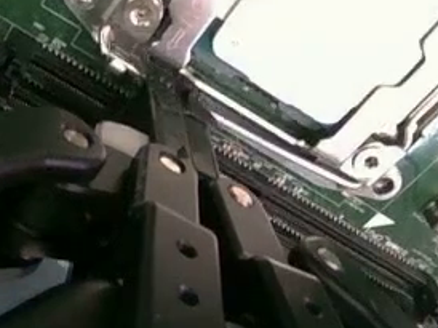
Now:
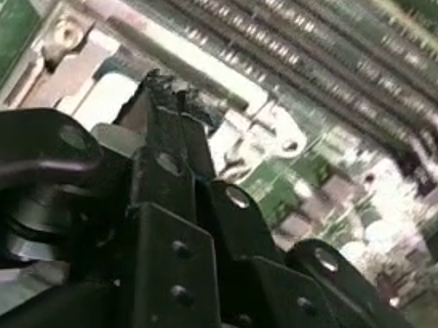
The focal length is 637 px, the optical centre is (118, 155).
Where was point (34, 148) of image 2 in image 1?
on the gripper
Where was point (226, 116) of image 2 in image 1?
out of view
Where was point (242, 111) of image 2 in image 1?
out of view
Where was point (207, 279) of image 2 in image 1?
on the gripper
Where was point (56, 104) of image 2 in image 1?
out of view
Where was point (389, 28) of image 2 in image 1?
out of view
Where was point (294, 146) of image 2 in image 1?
out of view
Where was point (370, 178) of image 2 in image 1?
out of view
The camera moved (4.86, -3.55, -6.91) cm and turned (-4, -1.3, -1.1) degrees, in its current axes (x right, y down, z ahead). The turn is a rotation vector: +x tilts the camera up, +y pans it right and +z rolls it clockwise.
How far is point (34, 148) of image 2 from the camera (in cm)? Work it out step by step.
Match in image 1: it moves with the camera, so can't triangulate
Estimated depth ≈ 10.4 cm
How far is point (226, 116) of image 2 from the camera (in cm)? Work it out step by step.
Match in image 1: out of view, so can't triangulate
Estimated depth ≈ 19.6 cm
